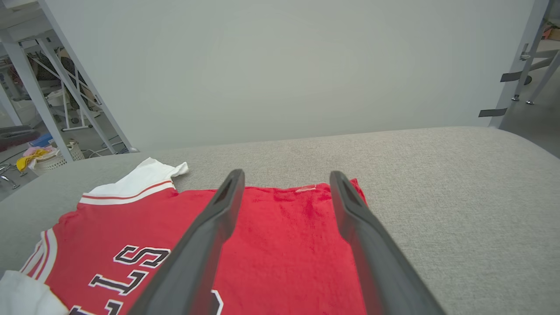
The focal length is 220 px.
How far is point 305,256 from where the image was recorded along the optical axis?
0.691 ft

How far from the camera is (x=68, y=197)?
0.376 m

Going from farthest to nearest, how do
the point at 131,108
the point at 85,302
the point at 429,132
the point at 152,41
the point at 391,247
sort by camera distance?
1. the point at 131,108
2. the point at 152,41
3. the point at 429,132
4. the point at 85,302
5. the point at 391,247

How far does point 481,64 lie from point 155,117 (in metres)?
0.933

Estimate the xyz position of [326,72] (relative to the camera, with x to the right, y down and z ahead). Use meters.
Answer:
(0.122, -0.214, 0.550)

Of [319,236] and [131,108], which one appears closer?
[319,236]

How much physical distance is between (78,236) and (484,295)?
17.82 inches

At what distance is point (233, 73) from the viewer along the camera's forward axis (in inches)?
23.21

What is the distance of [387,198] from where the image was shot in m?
0.258

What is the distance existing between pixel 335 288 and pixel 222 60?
57.3 cm

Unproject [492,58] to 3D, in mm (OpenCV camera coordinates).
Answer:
(495, -226, 472)

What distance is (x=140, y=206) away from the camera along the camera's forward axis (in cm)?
30.8

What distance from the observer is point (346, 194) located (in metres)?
0.089

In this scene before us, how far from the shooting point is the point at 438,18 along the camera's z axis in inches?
17.57

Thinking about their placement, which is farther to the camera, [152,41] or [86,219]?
[152,41]

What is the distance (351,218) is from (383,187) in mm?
223

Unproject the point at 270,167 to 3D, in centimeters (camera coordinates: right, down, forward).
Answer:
(-1.5, 1.8, 34.8)

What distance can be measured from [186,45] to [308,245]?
0.588m

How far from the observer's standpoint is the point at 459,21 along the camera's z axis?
1.452 feet

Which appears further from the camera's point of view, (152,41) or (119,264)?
(152,41)

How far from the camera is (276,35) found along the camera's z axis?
51.6cm

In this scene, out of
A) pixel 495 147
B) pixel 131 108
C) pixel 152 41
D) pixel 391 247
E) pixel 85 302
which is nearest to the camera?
pixel 391 247

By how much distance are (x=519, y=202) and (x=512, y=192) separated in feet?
0.055
